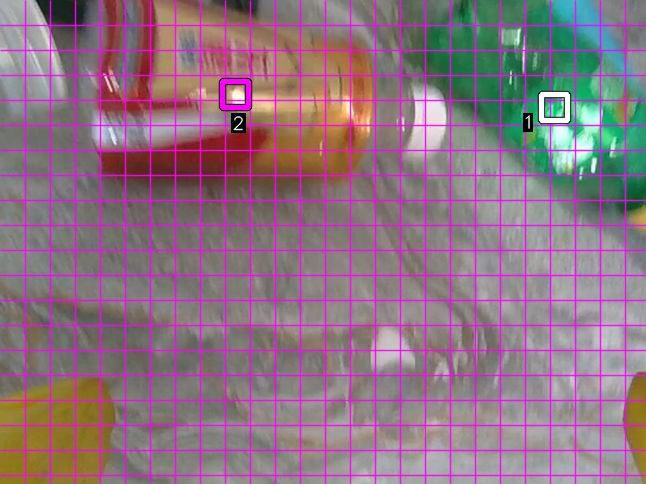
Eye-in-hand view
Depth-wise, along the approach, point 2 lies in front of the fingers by 9.1 centimetres.
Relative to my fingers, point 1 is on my right.
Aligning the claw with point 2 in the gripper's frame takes 4.1 centimetres left and 3.6 centimetres up.
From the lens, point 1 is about 23.6 centimetres away.
